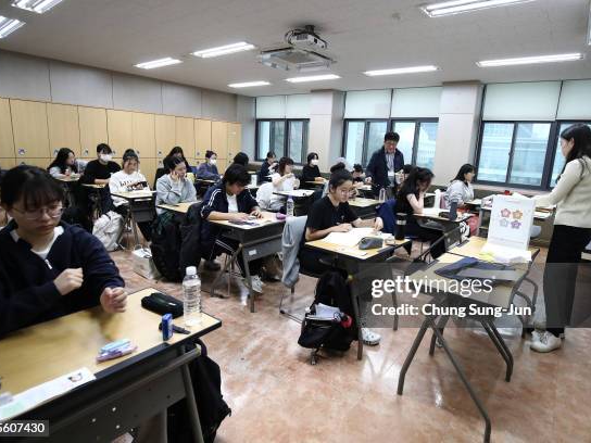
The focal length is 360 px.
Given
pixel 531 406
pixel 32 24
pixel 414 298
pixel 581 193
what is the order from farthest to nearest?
pixel 32 24 > pixel 414 298 > pixel 581 193 > pixel 531 406

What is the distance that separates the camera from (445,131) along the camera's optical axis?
7101 mm

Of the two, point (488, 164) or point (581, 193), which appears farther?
point (488, 164)

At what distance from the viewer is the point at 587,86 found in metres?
6.02

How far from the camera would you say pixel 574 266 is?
280 cm

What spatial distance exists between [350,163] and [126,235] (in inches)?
221

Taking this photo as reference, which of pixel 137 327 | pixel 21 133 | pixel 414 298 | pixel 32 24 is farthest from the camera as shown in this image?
pixel 21 133

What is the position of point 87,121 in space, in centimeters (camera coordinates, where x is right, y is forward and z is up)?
(-425, 736, 206)

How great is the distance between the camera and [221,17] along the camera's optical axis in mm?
4086

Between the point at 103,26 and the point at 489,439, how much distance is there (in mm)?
5818

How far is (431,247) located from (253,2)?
3.01 meters

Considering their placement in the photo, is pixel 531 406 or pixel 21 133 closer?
pixel 531 406

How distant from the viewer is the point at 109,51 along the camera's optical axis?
19.7 ft

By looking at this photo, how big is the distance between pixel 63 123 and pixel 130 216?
3.81 metres

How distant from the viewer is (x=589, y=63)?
16.6ft

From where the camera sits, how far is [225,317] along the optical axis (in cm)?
314

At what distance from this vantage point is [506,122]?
6814 mm

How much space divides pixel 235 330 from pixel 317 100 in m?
7.13

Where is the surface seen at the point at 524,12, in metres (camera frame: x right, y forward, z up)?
(2.25, 3.50, 2.06)

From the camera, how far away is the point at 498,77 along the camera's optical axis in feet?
20.7

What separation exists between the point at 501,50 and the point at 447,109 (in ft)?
7.57

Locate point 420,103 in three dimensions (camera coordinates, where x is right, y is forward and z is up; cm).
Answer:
(274, 777, 257)

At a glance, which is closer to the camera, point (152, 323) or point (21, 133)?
point (152, 323)
